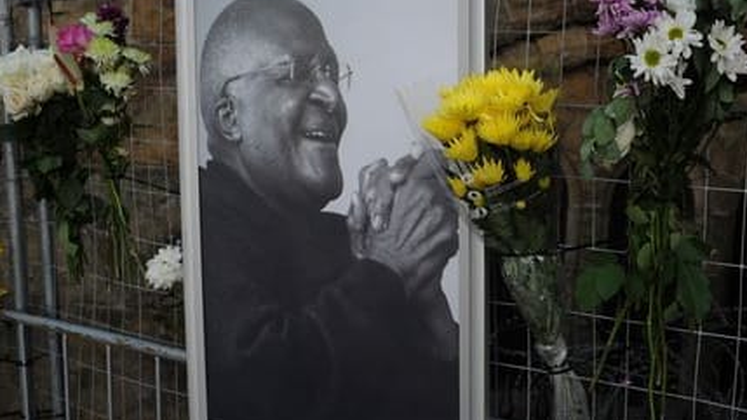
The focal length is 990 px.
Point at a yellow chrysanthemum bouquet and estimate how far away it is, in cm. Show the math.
Location: (500, 155)
Edges: (483, 74), (523, 253)
Size in the image = √((523 - 483)² + (253 - 74)²) = 183 px
Real size ≈ 21.5 cm
Depth = focal length · real size / size in the image = 990 · 21.5 / 183 = 116.3 cm
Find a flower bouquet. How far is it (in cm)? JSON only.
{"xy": [681, 119], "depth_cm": 110.4}
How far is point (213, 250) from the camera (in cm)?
146.3
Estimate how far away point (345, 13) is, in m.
1.287
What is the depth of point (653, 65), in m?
1.054
